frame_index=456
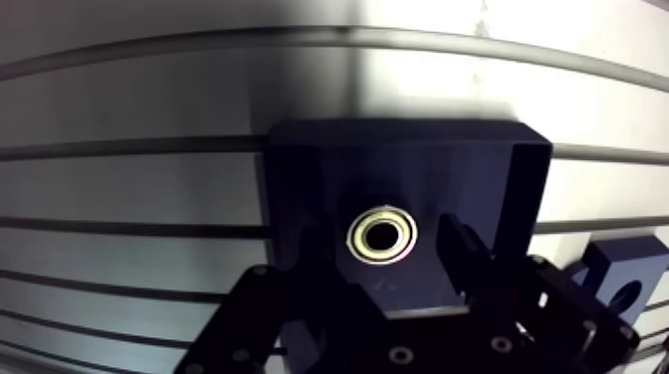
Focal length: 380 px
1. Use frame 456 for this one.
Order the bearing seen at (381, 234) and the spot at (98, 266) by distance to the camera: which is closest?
the bearing seen at (381, 234)
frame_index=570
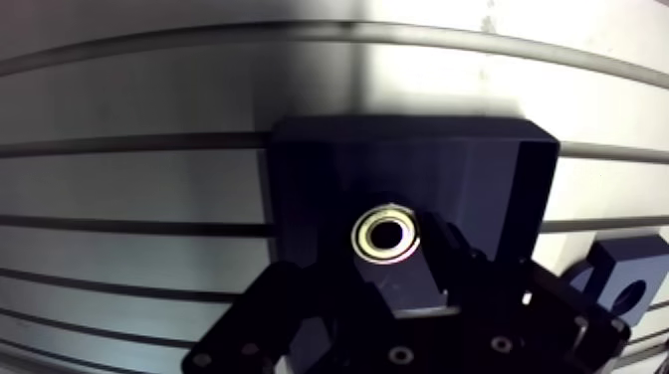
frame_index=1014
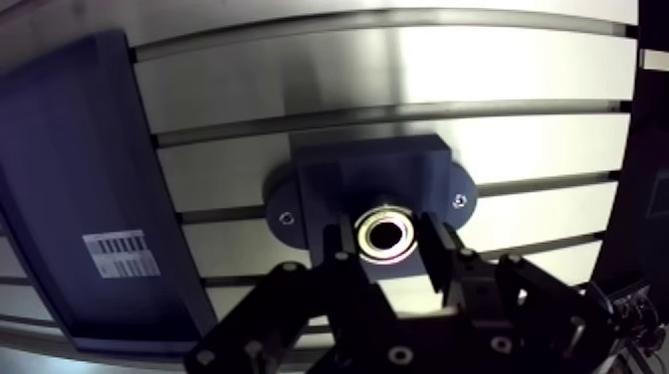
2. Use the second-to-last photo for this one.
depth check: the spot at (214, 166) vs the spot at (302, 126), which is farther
the spot at (214, 166)
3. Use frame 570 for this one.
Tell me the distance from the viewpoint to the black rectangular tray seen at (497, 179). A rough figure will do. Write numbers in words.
eighteen centimetres
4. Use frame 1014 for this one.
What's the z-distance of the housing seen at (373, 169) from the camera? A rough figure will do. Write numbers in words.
eighteen centimetres
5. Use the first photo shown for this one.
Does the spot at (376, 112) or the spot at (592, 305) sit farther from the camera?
the spot at (376, 112)
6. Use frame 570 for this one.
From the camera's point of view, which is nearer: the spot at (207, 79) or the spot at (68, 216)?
the spot at (207, 79)
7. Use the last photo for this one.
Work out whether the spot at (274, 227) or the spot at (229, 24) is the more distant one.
the spot at (274, 227)
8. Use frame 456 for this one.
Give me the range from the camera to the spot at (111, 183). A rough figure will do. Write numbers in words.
nineteen centimetres
